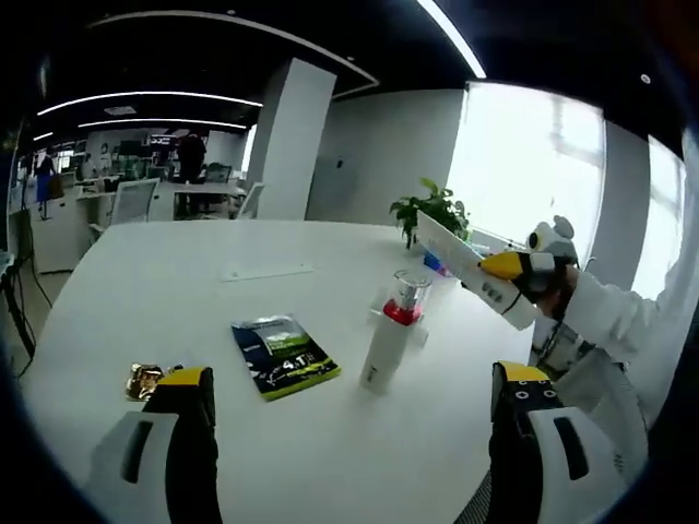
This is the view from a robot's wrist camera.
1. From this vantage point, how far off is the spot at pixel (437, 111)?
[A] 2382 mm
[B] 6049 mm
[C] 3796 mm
[A] 2382 mm
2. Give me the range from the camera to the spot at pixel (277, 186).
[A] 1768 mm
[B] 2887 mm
[B] 2887 mm
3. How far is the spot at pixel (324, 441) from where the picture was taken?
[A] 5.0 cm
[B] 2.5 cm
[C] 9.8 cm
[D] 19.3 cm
[D] 19.3 cm
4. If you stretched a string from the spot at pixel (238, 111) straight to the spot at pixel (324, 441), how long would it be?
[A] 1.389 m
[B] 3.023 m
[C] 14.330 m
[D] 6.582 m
[D] 6.582 m
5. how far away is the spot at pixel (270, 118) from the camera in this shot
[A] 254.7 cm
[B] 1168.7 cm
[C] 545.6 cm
[A] 254.7 cm
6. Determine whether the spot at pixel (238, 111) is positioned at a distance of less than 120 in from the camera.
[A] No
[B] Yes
[A] No
